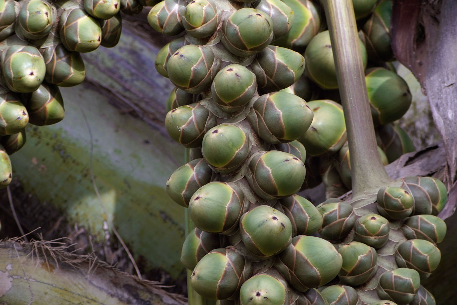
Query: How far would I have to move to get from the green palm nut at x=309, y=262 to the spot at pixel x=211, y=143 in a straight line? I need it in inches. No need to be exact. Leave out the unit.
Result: 5
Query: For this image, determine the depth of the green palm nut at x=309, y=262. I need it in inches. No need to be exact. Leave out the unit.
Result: 22
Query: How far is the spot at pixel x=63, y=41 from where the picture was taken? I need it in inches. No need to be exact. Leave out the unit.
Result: 27
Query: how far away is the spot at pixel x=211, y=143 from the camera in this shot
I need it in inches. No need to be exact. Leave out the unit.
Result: 22
